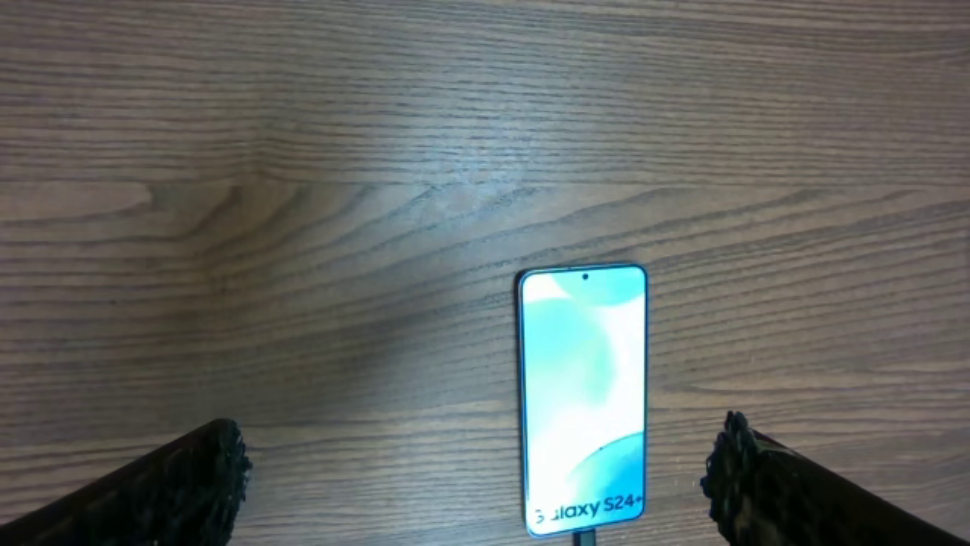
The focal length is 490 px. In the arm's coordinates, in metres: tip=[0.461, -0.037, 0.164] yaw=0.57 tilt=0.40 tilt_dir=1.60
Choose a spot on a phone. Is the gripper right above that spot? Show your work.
Phone: pixel (581, 302)
Spot straight below the gripper: (414, 301)
Offset right in the image ≈ 0.091 m
Offset up in the image ≈ -0.001 m
Image right, in the arm's axes = (cos(yaw), sin(yaw)) = (cos(0.57), sin(0.57)) = (0.842, 0.540)
Image up, in the arm's axes = (-sin(yaw), cos(yaw)) = (-0.540, 0.842)
Move = offset right * image right + offset up * image up = 0.091 * (0.842, 0.540) + (-0.001) * (-0.540, 0.842) = (0.077, 0.048) m
Goal = tip + move = (0.461, -0.037) + (0.077, 0.048) = (0.538, 0.011) m
Length of the move = sqrt(0.077^2 + 0.048^2) = 0.091 m
Lined up (within 0.02 m)? 0.091 >= 0.02, so no
